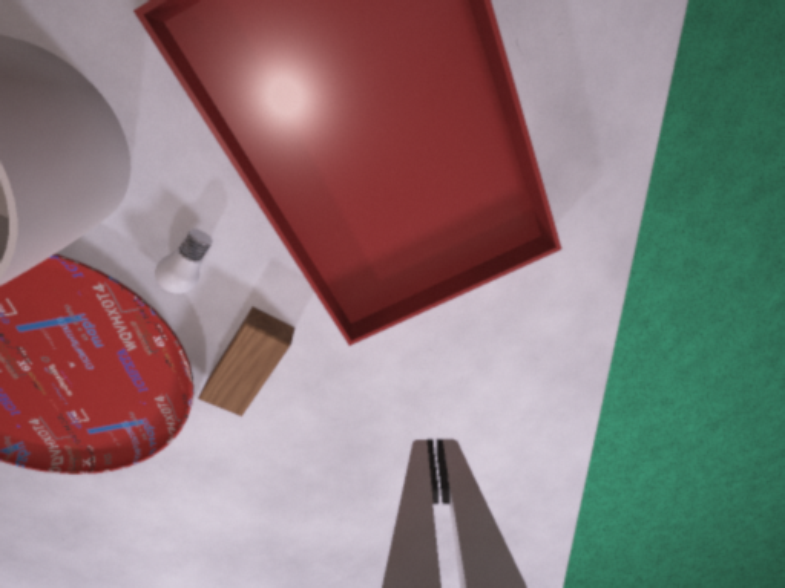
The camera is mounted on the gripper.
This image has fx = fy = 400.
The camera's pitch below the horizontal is 63 deg.
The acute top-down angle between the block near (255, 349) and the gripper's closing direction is 53 deg.
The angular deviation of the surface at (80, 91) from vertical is 4 deg.
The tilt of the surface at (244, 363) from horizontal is 0 deg.
